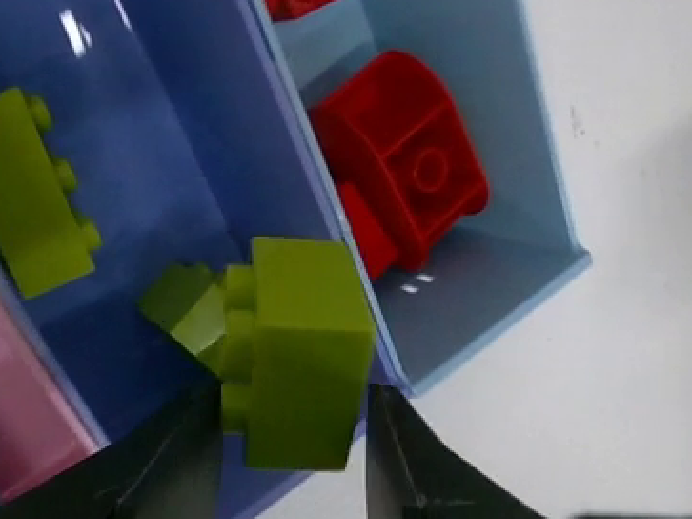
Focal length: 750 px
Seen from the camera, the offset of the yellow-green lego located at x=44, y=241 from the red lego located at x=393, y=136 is 8.9 centimetres to the left, 3.4 centimetres down and 3.3 centimetres back.
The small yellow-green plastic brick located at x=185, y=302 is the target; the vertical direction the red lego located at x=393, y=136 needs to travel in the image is down.
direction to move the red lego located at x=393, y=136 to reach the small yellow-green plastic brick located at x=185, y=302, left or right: left
